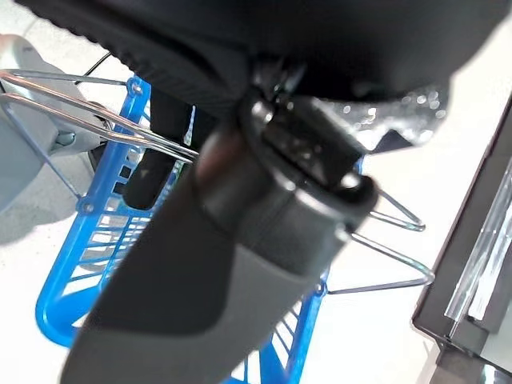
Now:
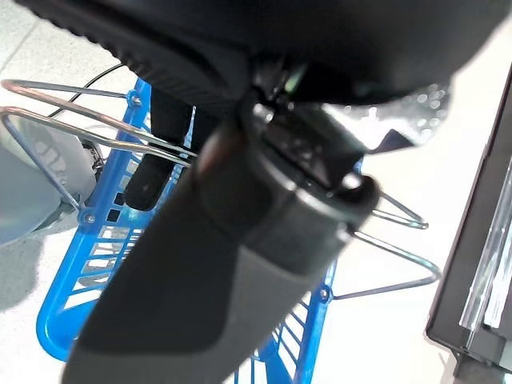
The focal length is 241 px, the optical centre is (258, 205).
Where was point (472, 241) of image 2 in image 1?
[464, 237]
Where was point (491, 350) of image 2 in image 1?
[473, 341]
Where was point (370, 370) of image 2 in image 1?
[356, 352]
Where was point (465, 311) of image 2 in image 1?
[450, 304]
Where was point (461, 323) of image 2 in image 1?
[446, 314]
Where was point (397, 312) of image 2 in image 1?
[385, 300]
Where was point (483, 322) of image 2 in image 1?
[467, 313]
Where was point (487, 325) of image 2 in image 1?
[471, 316]
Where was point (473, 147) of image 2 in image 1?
[473, 146]
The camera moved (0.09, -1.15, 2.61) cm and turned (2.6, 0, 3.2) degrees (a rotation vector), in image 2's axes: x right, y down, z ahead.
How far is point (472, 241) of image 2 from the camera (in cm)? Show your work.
Match in image 1: (464, 237)
Lens distortion: small
Corrected for the turn = (464, 237) rotated by (-2.6, 0, -3.2) degrees = (467, 237)
Shift in x = 467 - 472 = -5 px, too small to triangulate
Depth by eye ≈ 91.5 cm
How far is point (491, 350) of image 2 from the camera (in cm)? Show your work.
Match in image 1: (473, 341)
Lens distortion: small
Corrected for the turn = (473, 341) rotated by (-2.6, 0, -3.2) degrees = (486, 343)
Shift in y = 343 - 350 = -7 px, too small to triangulate
Depth by eye ≈ 85.8 cm
